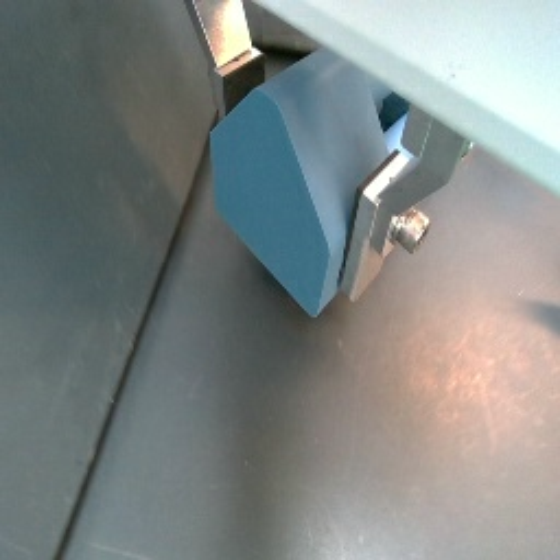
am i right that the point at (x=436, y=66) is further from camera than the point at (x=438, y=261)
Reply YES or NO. NO
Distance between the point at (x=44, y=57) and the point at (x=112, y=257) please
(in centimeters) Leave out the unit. 6.4
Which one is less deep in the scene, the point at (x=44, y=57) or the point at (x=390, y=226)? point at (x=390, y=226)
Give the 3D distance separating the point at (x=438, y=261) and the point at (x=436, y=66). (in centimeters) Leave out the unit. 13.4
